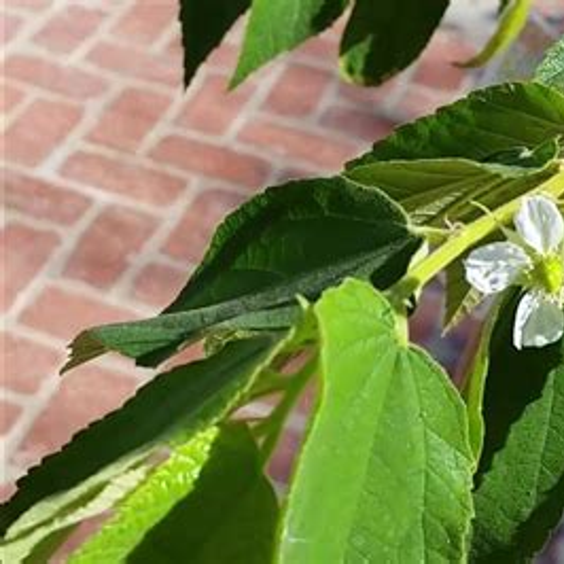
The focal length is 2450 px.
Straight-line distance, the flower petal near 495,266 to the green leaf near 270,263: 1 inch.
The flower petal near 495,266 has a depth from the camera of 12 inches.
